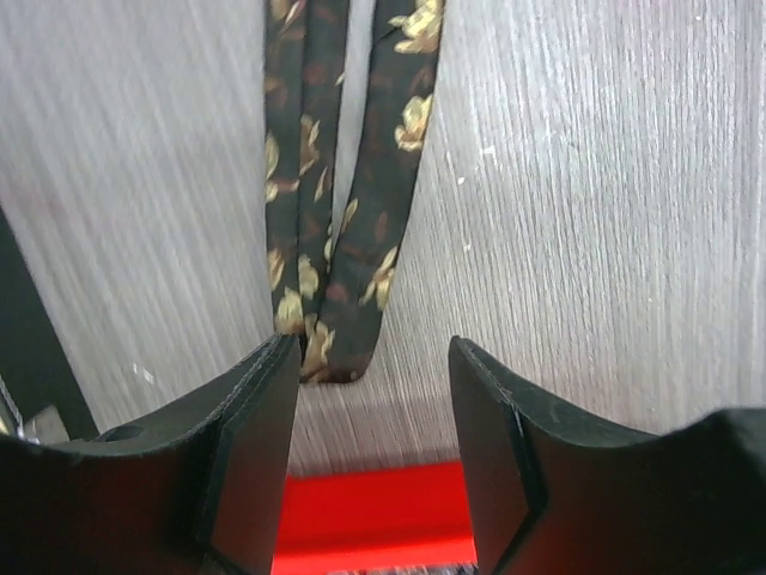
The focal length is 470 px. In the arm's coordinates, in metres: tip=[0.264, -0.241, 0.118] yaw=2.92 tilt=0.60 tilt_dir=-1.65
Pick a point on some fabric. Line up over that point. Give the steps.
Fabric: at (330, 292)
Going straight down, the gripper lands at: (393, 272)
Error right in the image ≈ -0.031 m
Error up in the image ≈ -0.009 m
Image right, in the arm's axes = (cos(yaw), sin(yaw)) = (cos(2.92), sin(2.92)) = (-0.976, 0.220)
Image up, in the arm's axes = (-sin(yaw), cos(yaw)) = (-0.220, -0.976)
Move = error right * image right + error up * image up = -0.031 * (-0.976, 0.220) + (-0.009) * (-0.220, -0.976) = (0.032, 0.002) m
New position = tip + move = (0.264, -0.241) + (0.032, 0.002) = (0.296, -0.239) m
Distance to move = sqrt(0.032^2 + 0.002^2) = 0.032 m
Lined up to begin with (within 0.02 m)? 0.032 >= 0.02, so no
